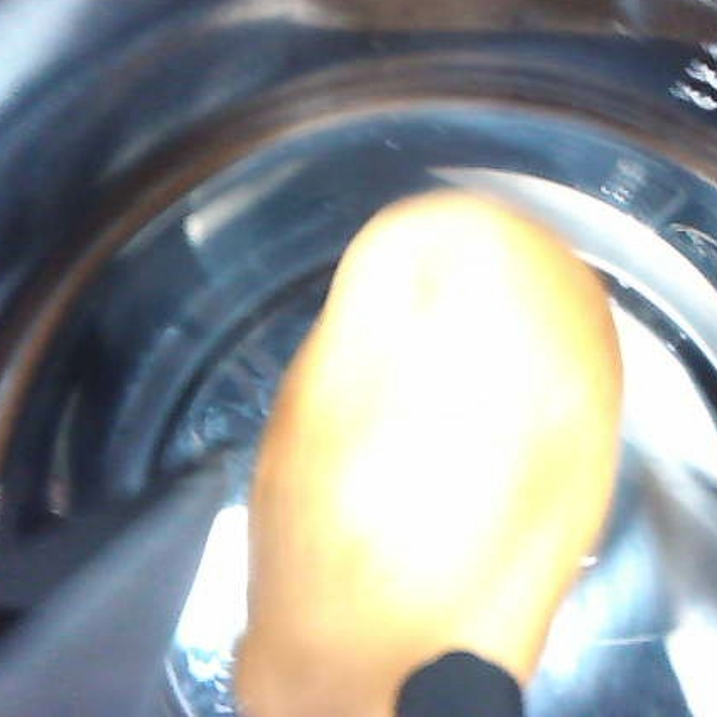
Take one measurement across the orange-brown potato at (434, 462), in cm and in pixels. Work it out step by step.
Actual span ≈ 7.6 cm
Endpoints: (417, 671), (458, 190)
Apparent span = √((458 − 417)² + (671 − 190)²) = 483 px
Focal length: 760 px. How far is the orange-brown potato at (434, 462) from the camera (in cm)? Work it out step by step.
Distance from the camera = focal length × actual span / apparent span = 760 × 7.6 / 483 = 12.0 cm
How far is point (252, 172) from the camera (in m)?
0.14
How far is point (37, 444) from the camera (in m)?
0.15
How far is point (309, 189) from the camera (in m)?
0.15
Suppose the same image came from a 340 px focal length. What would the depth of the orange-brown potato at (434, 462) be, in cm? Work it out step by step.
Distance from the camera = focal length × actual span / apparent span = 340 × 7.6 / 483 = 5.3 cm
